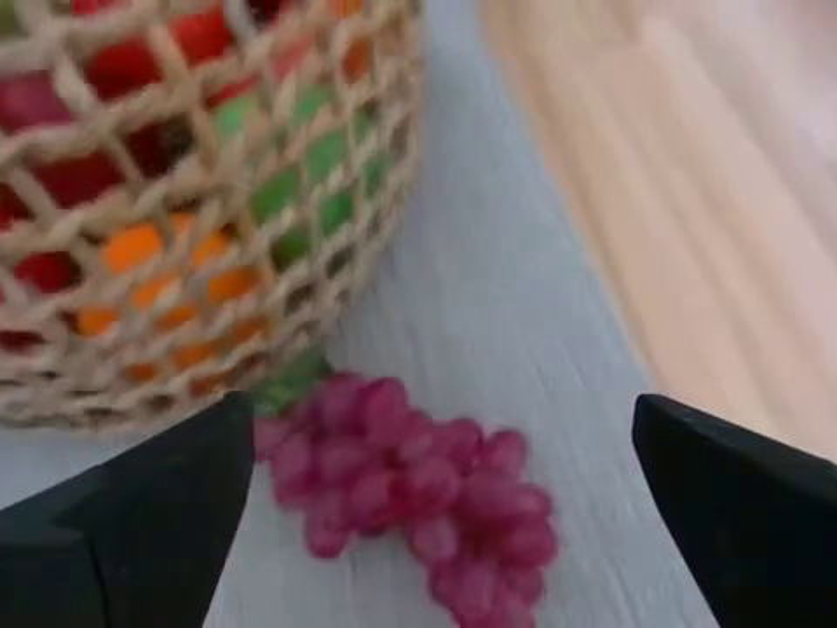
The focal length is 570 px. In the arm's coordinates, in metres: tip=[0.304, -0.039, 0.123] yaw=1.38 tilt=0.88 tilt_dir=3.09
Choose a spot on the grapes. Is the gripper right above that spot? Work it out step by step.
Grapes: pixel (412, 480)
Spot straight below the gripper: (476, 506)
Error right in the image ≈ -0.020 m
Error up in the image ≈ 0.006 m
Image right, in the arm's axes = (cos(yaw), sin(yaw)) = (cos(1.38), sin(1.38)) = (0.190, 0.982)
Image up, in the arm's axes = (-sin(yaw), cos(yaw)) = (-0.982, 0.190)
Move = error right · image right + error up · image up = -0.020 · (0.190, 0.982) + 0.006 · (-0.982, 0.190) = (-0.010, -0.019) m
Goal = tip + move = (0.304, -0.039) + (-0.010, -0.019) = (0.294, -0.058) m
Distance to move = √((-0.010)² + (-0.019)²) = 0.021 m
Lined up (within 0.02 m)? 0.021 ≥ 0.02, so no
